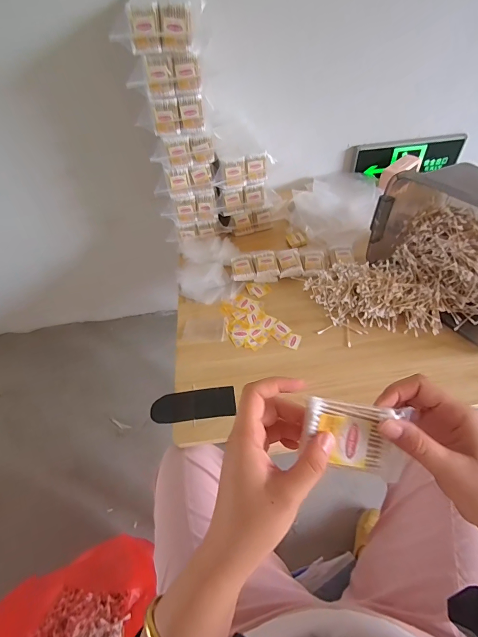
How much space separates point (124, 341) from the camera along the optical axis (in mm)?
1386

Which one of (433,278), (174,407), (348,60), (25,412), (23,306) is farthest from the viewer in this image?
(23,306)

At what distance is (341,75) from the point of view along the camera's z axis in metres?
0.98

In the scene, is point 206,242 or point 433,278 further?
point 206,242

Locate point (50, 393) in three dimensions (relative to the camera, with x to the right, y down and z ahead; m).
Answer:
(-0.715, 0.284, 1.289)

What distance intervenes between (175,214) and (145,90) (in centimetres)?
28.0

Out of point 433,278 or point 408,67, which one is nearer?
point 433,278

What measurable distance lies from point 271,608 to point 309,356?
41.6cm

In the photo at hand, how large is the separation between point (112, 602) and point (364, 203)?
116.5 centimetres

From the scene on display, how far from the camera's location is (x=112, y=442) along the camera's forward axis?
1137 mm

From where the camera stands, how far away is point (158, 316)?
1.45 meters

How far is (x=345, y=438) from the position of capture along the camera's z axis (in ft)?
0.91

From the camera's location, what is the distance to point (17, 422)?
119.6 cm

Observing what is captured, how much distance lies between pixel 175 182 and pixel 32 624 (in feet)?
3.46

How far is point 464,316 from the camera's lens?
0.71m

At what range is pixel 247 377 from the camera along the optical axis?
700mm

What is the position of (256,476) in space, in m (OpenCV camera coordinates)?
(0.013, 0.117, 0.252)

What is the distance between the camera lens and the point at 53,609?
2.540 feet

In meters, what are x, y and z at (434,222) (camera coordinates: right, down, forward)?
(0.445, -0.219, 0.774)

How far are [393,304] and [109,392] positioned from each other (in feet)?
3.34

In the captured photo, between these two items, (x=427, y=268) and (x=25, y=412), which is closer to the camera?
(x=427, y=268)

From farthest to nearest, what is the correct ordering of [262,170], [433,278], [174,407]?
1. [262,170]
2. [433,278]
3. [174,407]

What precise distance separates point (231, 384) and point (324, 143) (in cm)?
82.8
